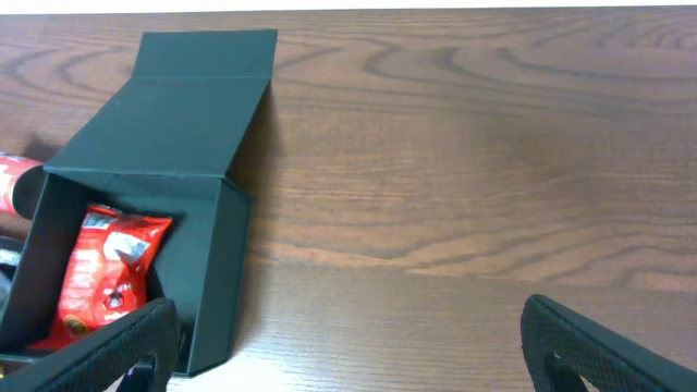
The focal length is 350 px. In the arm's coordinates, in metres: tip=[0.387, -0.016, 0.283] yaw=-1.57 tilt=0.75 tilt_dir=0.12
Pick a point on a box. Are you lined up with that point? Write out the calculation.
Box: pixel (144, 162)
Where the gripper would land if lowered vertically: (374, 313)
Gap right in the picture ≈ -0.233 m
Gap up in the picture ≈ 0.144 m
Picture right, in the arm's axes = (cos(yaw), sin(yaw)) = (cos(-1.57), sin(-1.57)) = (0.001, -1.000)
Picture up, in the arm's axes = (-sin(yaw), cos(yaw)) = (1.000, 0.001)
Move = gap right · picture right + gap up · picture up = -0.233 · (0.001, -1.000) + 0.144 · (1.000, 0.001) = (0.144, 0.233) m
Goal = tip + move = (0.387, -0.016) + (0.144, 0.233) = (0.531, 0.217) m
Distance to move = √(0.144² + 0.233²) = 0.274 m
Lined up (within 0.02 m)? 0.274 ≥ 0.02, so no
